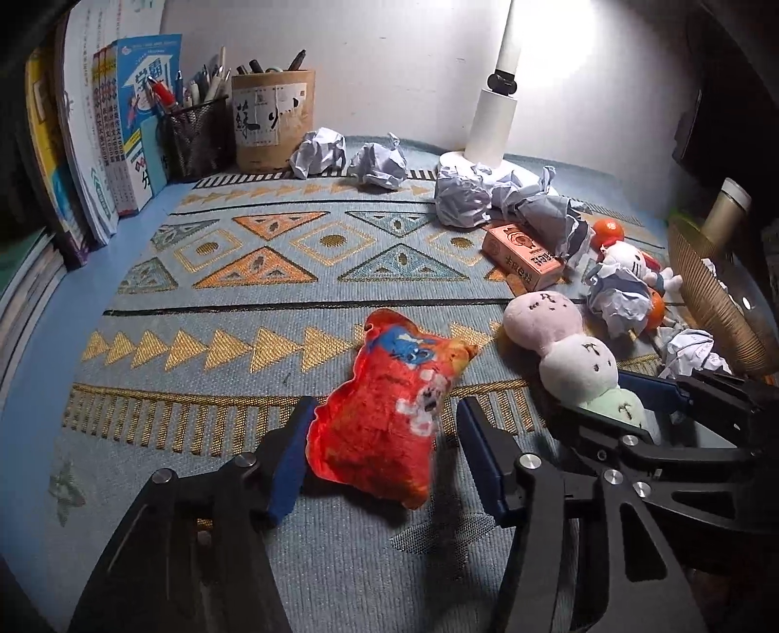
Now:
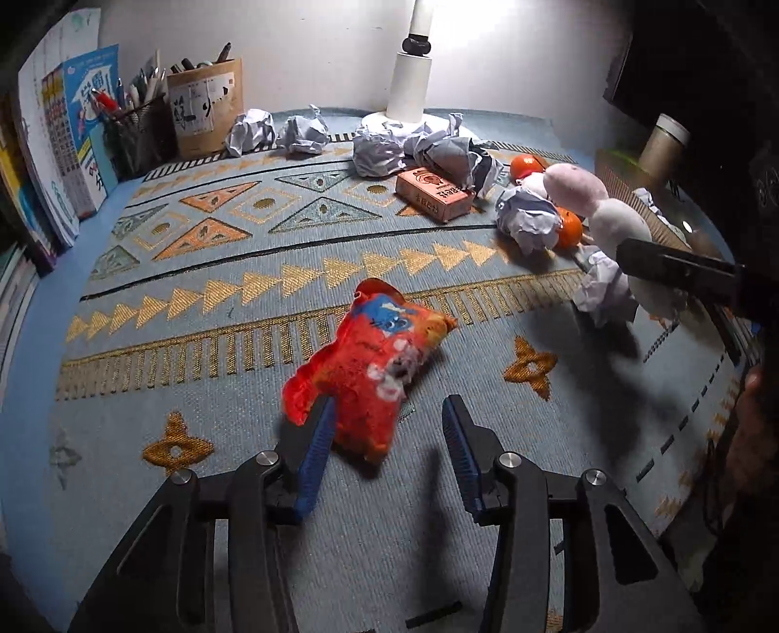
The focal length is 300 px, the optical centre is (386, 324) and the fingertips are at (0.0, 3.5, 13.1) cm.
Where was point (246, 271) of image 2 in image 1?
[309, 326]
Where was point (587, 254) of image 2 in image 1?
[666, 338]
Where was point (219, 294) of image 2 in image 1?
[273, 351]
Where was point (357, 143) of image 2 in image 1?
[443, 185]
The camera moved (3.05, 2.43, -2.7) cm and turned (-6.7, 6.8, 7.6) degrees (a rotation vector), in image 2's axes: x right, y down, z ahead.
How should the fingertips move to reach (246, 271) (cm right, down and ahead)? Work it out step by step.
Match in image 1: (309, 326)
Lens distortion: too large to triangulate
Depth ≈ 17.8 cm
Right of the camera ≈ -9.1 cm
Down from the camera ≈ -3.5 cm
Offset = (right, down, depth) − fingertips = (-9.1, -3.5, 17.8) − (0.0, 3.5, 13.1) = (-9.1, -7.0, 4.7) cm
Between the fingers? no
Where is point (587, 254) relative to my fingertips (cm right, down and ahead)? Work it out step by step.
Match in image 1: (666, 338)
Lens distortion: too large to triangulate
Depth ≈ 22.3 cm
Right of the camera ≈ 18.4 cm
Down from the camera ≈ -6.4 cm
Offset = (right, down, depth) − fingertips = (18.4, -6.4, 22.3) − (0.0, 3.5, 13.1) = (18.4, -9.9, 9.2) cm
Between the fingers? no
